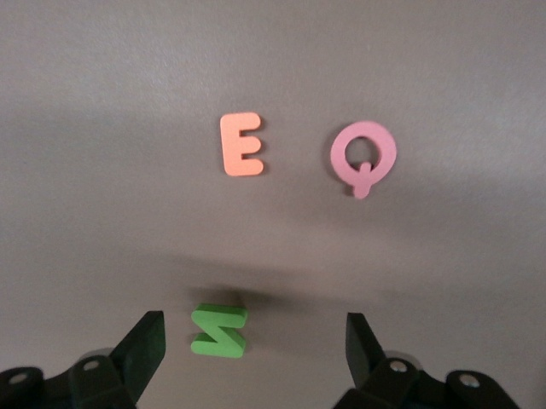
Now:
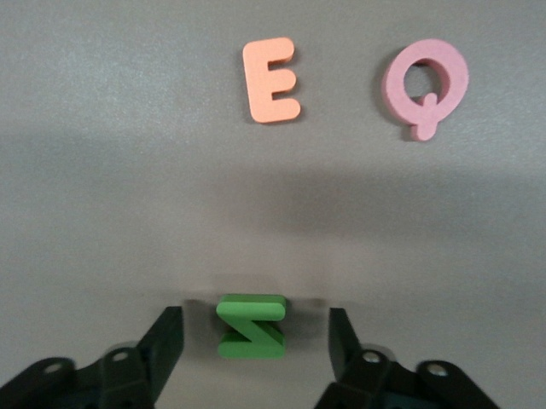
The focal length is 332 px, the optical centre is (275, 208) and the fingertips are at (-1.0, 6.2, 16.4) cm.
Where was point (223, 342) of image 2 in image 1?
[195, 340]
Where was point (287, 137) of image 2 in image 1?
[254, 186]
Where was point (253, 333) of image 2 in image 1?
[219, 336]
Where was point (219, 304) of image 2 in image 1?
[193, 312]
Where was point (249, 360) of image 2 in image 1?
[215, 357]
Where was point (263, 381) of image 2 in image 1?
[227, 374]
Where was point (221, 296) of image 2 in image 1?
[195, 305]
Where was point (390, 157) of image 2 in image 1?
[334, 207]
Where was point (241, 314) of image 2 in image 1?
[210, 321]
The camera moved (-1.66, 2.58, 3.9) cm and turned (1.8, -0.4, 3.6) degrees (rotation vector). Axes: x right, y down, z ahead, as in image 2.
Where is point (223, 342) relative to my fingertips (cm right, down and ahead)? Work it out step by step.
In image 1: (195, 340)
Lens distortion: small
With the camera's turn undone = (195, 340) rotated by (-1.8, 0.4, -3.6) degrees = (205, 357)
Parallax in x = 205 - 223 = -18 px
Pixels from centre = 205 - 275 = -70 px
Depth = (focal length · move right - pixels from centre · move ahead) / parallax = (332 · (-1.66) - (-70) · 3.9) / (-18) = (-551.12 - (-273)) / (-18) = -278.12 / (-18) = 15.5 cm
Right of the camera = (x - centre x) · depth / focal length = (223 - 275) · 15.5 / 332 = -2.4 cm
Down from the camera = (y - centre y) · depth / focal length = (342 - 208) · 15.5 / 332 = 6.3 cm
Offset = (right, down, depth) - fingertips = (-2.4, 6.3, 15.5) - (-1.0, 6.2, 16.4) = (-1.4, 0.1, -0.9) cm
Between the fingers? yes
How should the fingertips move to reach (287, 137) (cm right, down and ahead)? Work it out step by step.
In image 1: (254, 186)
Lens distortion: small
With the camera's turn undone = (254, 186) rotated by (-1.8, 0.4, -3.6) degrees = (255, 198)
Parallax in y = 198 - 137 = 61 px
Pixels from centre = 198 - 208 = -10 px
Depth = (focal length · move down - pixels from centre · move ahead) / parallax = (332 · 2.58 - (-10) · 3.9) / 61 = (856.56 - (-39)) / 61 = 895.56 / 61 = 14.7 cm
Right of the camera = (x - centre x) · depth / focal length = (287 - 275) · 14.7 / 332 = 0.5 cm
Down from the camera = (y - centre y) · depth / focal length = (137 - 208) · 14.7 / 332 = -3.1 cm
Offset = (right, down, depth) - fingertips = (0.5, -3.1, 14.7) - (-1.0, 6.2, 16.4) = (1.5, -9.3, -1.7) cm
Between the fingers? no
